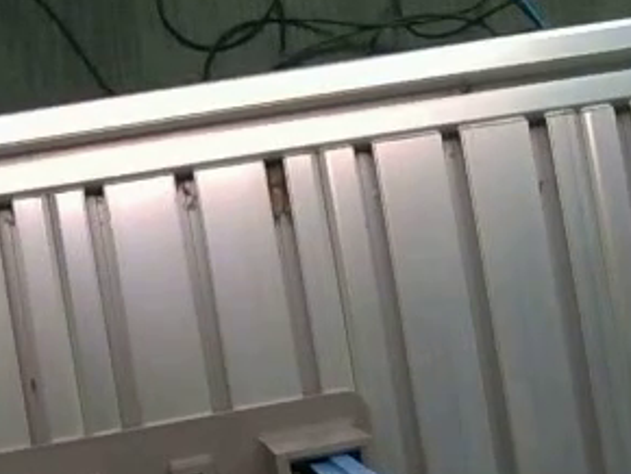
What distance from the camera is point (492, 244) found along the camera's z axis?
39.6 cm

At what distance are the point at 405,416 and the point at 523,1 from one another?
1.039 m

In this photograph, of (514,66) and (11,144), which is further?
(514,66)

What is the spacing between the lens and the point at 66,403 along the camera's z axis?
35.6 centimetres

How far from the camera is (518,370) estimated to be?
39.2cm

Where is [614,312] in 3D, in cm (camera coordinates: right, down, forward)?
(13.1, 3.4, 40.3)

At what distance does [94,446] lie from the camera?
34.9cm

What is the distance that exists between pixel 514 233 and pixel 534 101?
0.059 metres

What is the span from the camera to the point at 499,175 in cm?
40.0

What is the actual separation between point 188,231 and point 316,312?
6.6 cm

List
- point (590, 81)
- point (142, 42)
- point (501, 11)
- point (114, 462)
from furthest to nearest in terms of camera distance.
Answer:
point (501, 11), point (142, 42), point (590, 81), point (114, 462)

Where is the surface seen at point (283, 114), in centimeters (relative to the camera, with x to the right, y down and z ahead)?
(-1.5, -5.4, 39.1)

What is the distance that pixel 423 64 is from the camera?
397mm

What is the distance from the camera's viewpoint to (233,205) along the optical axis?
0.377 metres

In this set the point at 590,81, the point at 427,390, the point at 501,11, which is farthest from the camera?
the point at 501,11

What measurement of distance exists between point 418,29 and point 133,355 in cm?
99.4

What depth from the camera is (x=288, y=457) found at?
0.327 metres

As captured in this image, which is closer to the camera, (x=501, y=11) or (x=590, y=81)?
(x=590, y=81)

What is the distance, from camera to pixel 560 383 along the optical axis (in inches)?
15.54

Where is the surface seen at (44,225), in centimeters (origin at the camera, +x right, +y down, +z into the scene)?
(-11.6, -0.5, 36.2)

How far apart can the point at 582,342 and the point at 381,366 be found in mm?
91

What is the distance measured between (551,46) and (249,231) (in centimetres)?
15.8
